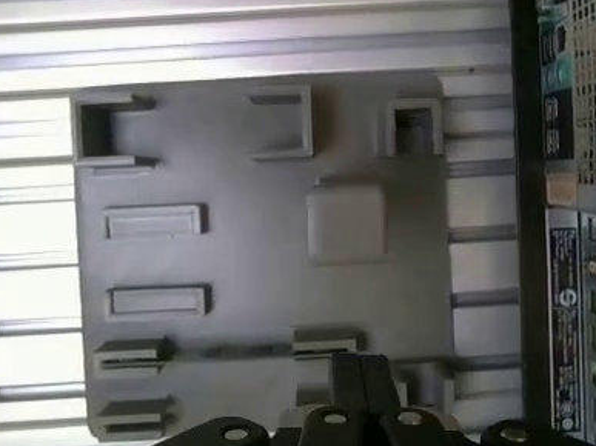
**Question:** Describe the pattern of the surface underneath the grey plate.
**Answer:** Parallel horizontal ridges and grooves

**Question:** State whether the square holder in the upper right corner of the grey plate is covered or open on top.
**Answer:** The square holder in the upper right corner is open on top.

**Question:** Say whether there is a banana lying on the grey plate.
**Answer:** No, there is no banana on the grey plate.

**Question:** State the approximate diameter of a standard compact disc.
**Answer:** A standard compact disc is about 12 centimetres in diameter.

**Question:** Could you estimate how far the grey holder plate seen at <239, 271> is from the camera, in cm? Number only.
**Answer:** 35.8

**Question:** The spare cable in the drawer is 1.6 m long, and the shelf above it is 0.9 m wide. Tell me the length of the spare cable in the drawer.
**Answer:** The spare cable in the drawer is 1.6 m long.

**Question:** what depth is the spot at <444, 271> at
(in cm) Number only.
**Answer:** 36.1

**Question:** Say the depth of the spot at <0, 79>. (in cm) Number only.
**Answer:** 36.1

